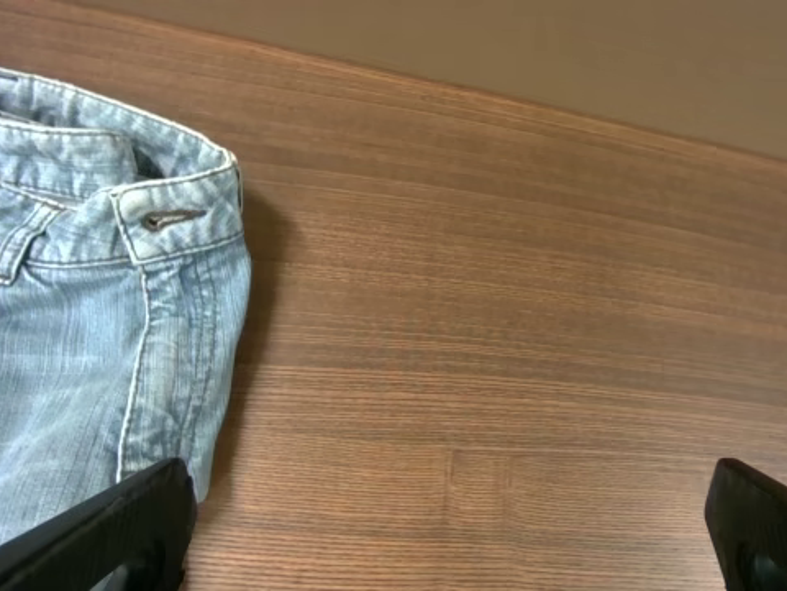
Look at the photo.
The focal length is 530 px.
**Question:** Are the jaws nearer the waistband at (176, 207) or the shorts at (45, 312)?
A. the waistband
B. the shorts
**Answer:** A

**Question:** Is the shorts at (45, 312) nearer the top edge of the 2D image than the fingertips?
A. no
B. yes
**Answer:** B

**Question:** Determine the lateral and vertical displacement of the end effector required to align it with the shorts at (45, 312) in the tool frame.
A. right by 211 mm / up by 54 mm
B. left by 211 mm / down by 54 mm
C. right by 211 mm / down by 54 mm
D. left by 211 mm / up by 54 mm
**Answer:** B

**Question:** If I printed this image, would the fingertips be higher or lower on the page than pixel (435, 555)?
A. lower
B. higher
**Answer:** B

